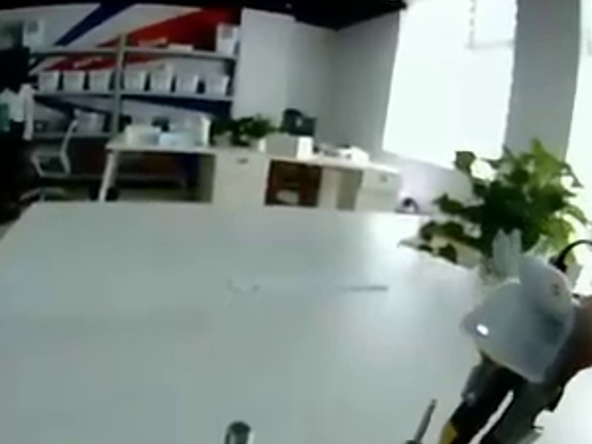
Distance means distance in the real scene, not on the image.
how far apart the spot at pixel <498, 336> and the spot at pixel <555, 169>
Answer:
approximately 85.7 cm
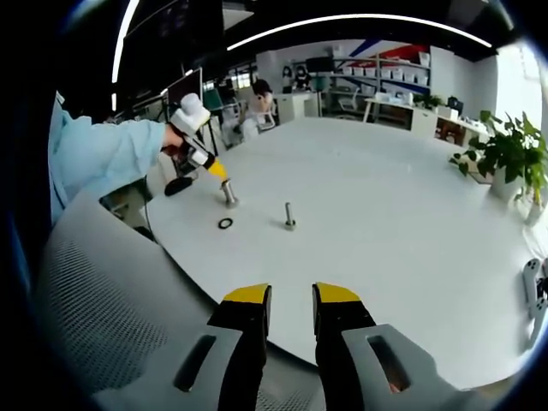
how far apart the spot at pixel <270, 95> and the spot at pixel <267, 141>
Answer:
approximately 185.6 cm
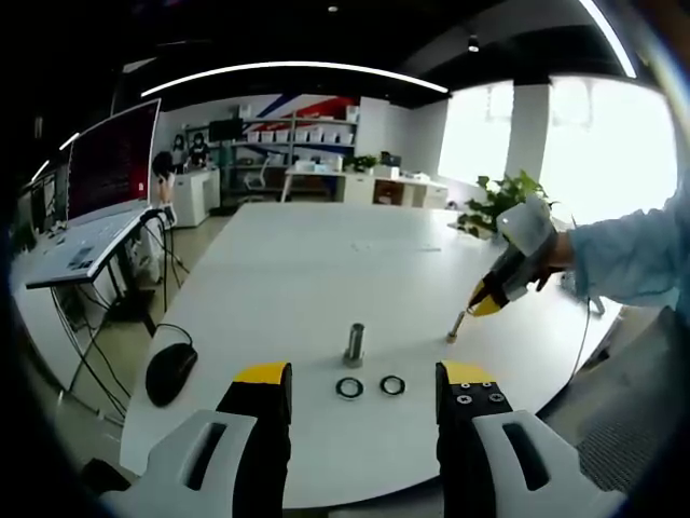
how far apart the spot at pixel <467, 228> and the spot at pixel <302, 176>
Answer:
approximately 424.0 cm
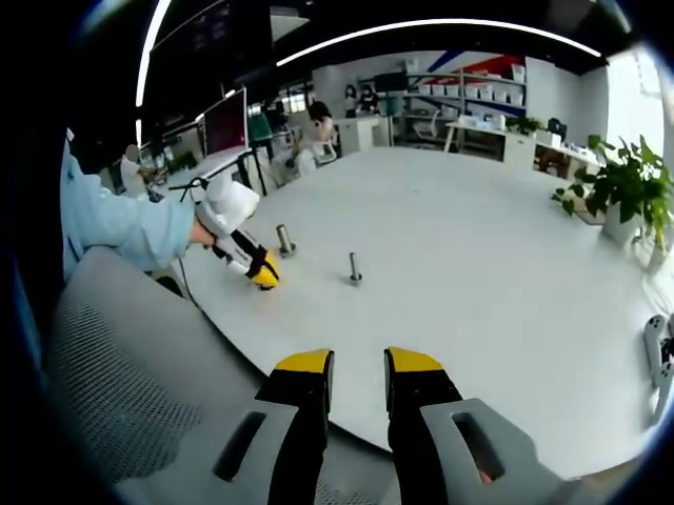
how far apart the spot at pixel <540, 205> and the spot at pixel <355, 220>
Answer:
approximately 58.9 cm
